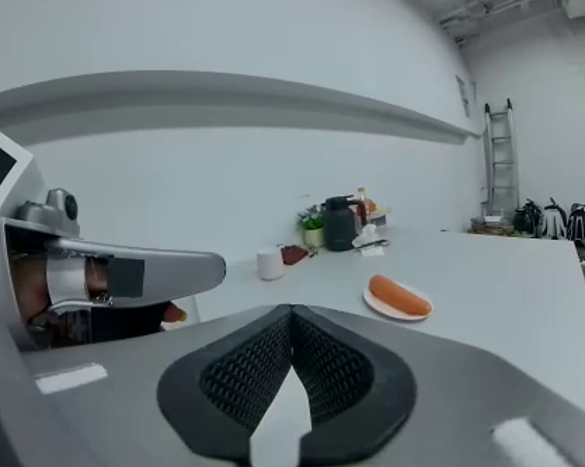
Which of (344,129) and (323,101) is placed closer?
(323,101)

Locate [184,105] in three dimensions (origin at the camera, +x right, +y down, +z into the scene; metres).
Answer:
(-0.423, -0.477, 0.669)

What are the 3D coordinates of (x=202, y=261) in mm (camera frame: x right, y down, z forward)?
(-58, 19, 133)

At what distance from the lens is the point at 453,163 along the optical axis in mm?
1941

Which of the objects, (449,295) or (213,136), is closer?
(449,295)

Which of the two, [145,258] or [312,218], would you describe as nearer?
[145,258]

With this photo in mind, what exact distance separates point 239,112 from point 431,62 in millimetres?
2028

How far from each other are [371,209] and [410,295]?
70.2 centimetres

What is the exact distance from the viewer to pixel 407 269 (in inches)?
23.50

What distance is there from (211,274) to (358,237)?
0.770 metres

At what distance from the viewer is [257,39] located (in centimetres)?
62.5

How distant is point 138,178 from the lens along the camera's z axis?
63.8 centimetres

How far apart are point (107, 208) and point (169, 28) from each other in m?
0.674

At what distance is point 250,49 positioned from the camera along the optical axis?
2.034 feet

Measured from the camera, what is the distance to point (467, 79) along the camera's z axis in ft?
6.680

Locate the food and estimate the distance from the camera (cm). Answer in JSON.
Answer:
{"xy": [401, 296], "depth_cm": 42.4}

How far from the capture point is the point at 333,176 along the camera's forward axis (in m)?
1.075

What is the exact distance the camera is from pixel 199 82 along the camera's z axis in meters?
0.613
